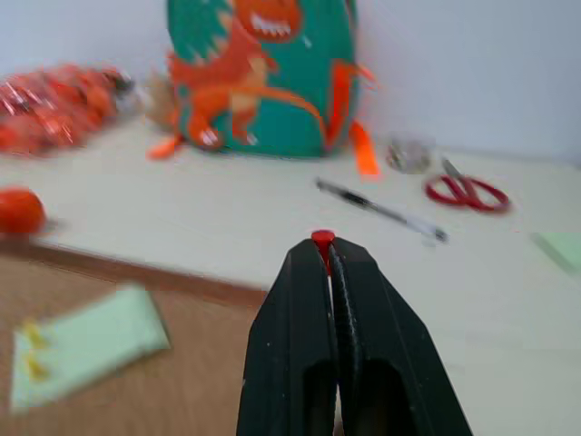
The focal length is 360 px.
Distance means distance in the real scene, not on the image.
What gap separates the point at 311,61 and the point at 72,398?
0.396 metres

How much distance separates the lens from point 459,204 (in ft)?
1.275

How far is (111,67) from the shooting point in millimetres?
612

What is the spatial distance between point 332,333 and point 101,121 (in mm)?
563

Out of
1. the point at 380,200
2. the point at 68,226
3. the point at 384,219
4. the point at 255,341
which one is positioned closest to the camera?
the point at 255,341

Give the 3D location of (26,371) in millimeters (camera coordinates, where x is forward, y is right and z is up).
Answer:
(174, -128, -76)

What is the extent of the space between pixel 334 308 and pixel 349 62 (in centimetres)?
41.5

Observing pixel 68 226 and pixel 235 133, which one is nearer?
pixel 68 226

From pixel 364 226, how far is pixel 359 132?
0.229m

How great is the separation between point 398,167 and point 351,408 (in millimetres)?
440

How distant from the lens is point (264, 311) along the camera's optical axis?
0.072 meters

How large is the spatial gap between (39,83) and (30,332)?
419 millimetres

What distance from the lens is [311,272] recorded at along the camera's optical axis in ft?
0.252

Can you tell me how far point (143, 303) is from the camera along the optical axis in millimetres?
218

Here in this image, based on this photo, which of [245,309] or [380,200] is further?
[380,200]

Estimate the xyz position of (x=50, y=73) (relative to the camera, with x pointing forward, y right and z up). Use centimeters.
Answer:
(51.4, -34.3, 20.9)

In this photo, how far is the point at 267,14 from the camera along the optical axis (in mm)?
411

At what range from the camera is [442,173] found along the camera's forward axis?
461 mm

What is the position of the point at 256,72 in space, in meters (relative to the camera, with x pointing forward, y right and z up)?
(0.438, -0.037, 0.178)

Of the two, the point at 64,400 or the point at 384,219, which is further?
the point at 384,219

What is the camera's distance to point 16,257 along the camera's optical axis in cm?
24.8

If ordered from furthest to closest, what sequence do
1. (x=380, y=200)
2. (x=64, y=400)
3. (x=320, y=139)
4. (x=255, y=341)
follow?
(x=320, y=139) > (x=380, y=200) > (x=64, y=400) > (x=255, y=341)

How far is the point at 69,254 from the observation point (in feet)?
0.833
